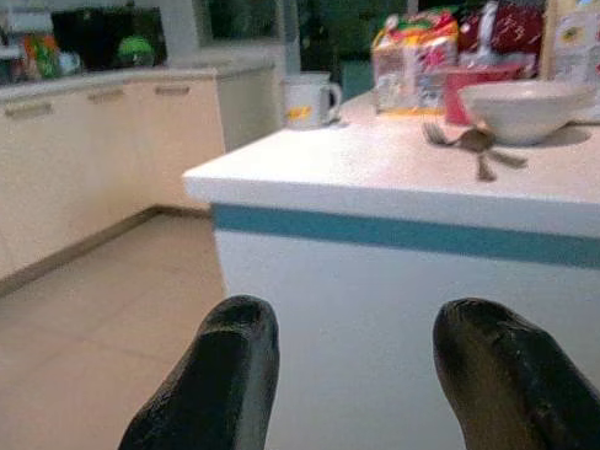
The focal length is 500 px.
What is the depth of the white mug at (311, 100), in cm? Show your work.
Real span ≈ 9.3 cm
Endpoints: (284, 102), (340, 98)
Span in the image = √((340 - 284)² + (102 - 98)²) = 56 px
Depth = focal length × real span / span in the image = 500 × 9.3 / 56 = 83.0 cm
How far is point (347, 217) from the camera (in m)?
0.551
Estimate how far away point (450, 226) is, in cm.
50.6
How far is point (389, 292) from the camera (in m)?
0.573
